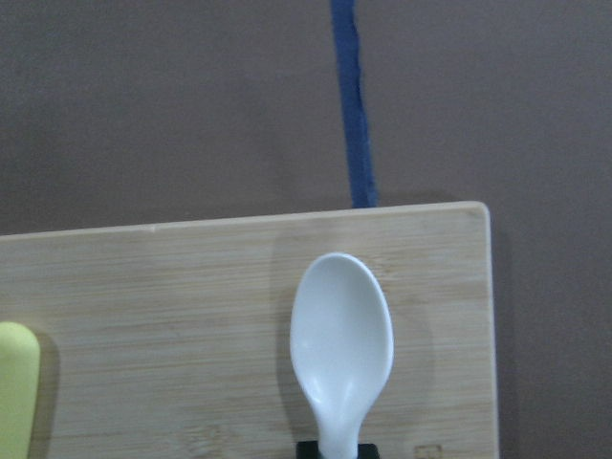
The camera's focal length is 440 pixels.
How far back from the lens is pixel (102, 390), in centimetres?
around 15.7 cm
How far back from the lens is pixel (114, 237), in centimetres?
around 15.6 cm
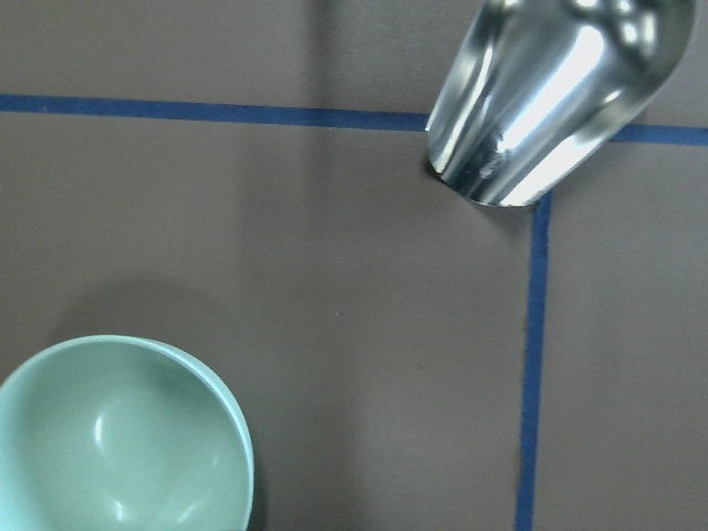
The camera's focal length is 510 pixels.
How far back from the lens is pixel (613, 266), in centimetres?
around 28.7 cm
How far back from the lens is pixel (205, 291), in centimetres?
around 29.7 cm
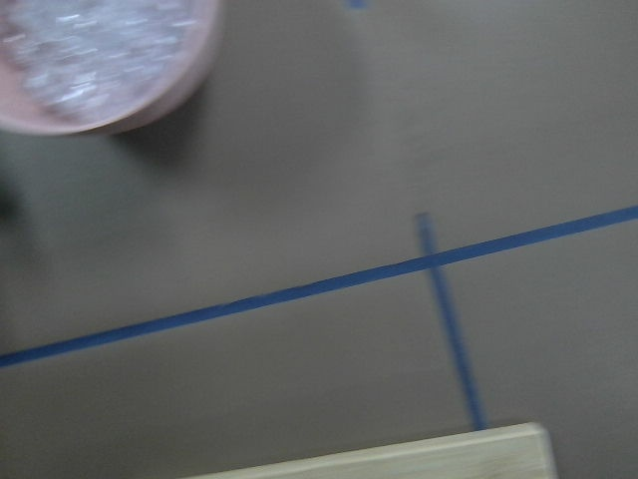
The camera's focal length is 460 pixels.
How far back from the lens is pixel (371, 430), in centimetres?
around 34.6 cm
How far back from the lens is pixel (150, 115), in centimetres?
around 32.3 cm
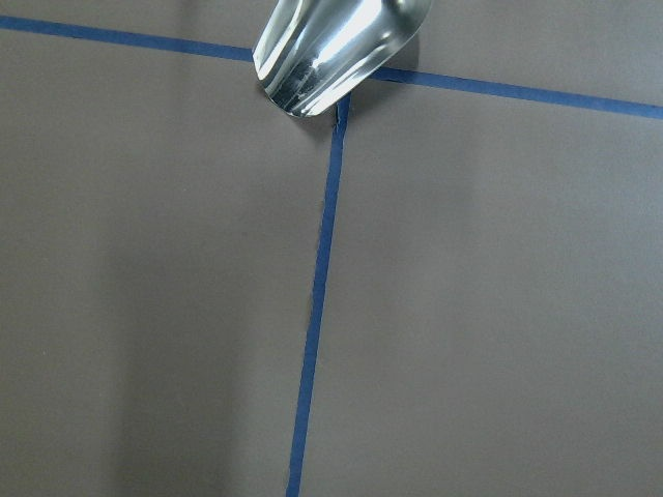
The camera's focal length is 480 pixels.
How far back from the lens is pixel (123, 203), in centimetres?
around 36.9 cm
How far back from the lens is pixel (460, 140), in centimetres?
around 37.7 cm
